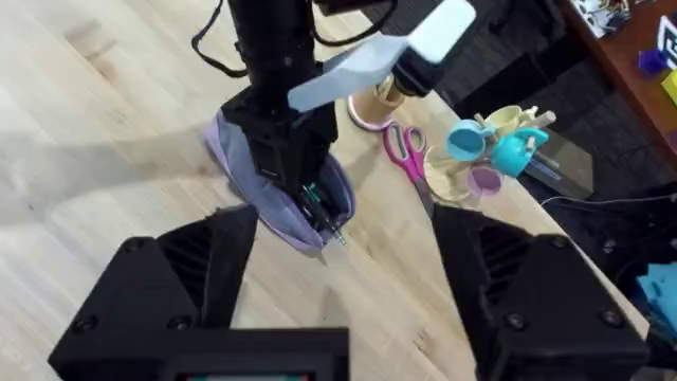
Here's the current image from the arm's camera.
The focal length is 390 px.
Input: gripper aperture needed for the small cup at [467, 143]?
[A] 5.3 cm
[B] 2.6 cm
Output: A
Input: How far is the small cup at [467, 143] from where the picture was taken?
[A] 30.0 cm
[B] 56.3 cm
Output: B
